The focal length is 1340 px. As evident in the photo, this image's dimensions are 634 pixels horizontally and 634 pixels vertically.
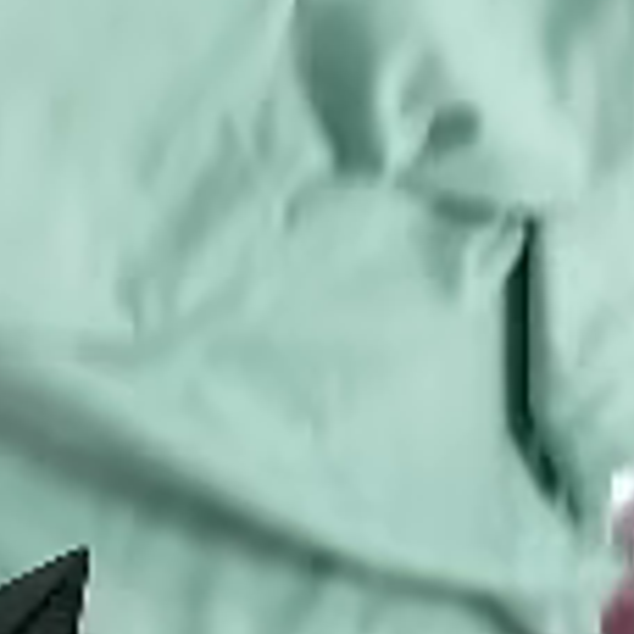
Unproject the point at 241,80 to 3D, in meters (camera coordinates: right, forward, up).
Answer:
(-0.020, 0.370, 0.065)

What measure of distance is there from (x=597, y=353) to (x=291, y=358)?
0.520ft

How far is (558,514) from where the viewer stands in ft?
1.65

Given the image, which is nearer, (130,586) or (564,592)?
(130,586)

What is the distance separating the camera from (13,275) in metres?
0.33

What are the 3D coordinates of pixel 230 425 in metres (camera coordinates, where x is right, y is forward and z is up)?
(-0.024, 0.378, -0.031)

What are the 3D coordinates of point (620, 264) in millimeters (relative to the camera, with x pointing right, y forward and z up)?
(116, 509, 20)

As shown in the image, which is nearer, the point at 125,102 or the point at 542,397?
the point at 125,102

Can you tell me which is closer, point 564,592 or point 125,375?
point 125,375

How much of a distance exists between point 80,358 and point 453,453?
0.16 metres

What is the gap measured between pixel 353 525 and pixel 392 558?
0.076 ft

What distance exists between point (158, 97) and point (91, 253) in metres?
0.04

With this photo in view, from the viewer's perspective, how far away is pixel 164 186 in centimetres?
35.4

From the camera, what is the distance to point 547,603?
1.642 ft

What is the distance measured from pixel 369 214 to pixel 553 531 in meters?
0.16

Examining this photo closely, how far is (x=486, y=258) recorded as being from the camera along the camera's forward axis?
1.489ft

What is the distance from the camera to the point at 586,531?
0.52 metres

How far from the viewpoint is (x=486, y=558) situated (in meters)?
0.47

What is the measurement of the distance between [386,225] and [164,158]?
0.290 feet

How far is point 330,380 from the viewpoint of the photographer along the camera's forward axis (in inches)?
15.94

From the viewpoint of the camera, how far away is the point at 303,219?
0.39m
